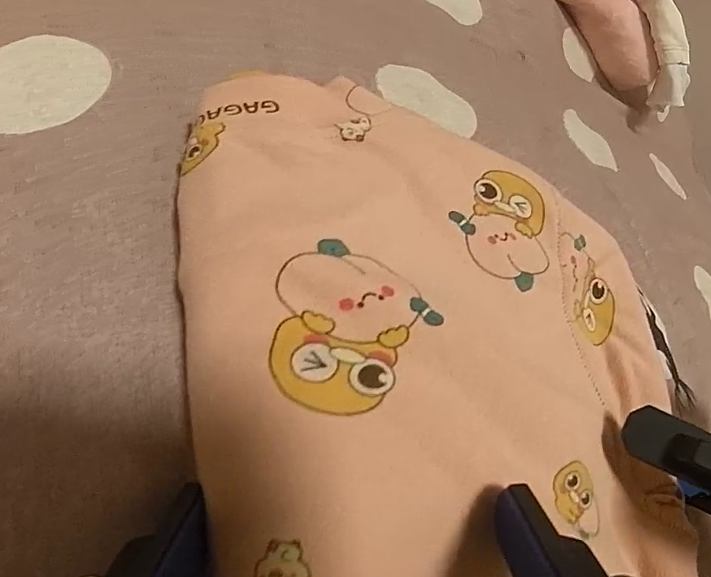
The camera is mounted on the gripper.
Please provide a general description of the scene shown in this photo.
A peach-coloured piece of fabric printed with cartoon characters lies on a mauve surface with pale spots. Dark gripper parts are visible along the lower and right edges, and part of a pink and white item appears in the upper right corner.
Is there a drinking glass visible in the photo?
No, there is no drinking glass visible.
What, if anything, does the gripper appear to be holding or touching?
Possibly touching the printed fabric; no firm grasp is evident.
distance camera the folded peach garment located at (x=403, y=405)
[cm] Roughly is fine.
12 centimetres.
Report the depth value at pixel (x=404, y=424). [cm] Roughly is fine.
11 centimetres.
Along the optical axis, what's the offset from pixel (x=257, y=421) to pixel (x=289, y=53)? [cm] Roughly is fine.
13 centimetres.
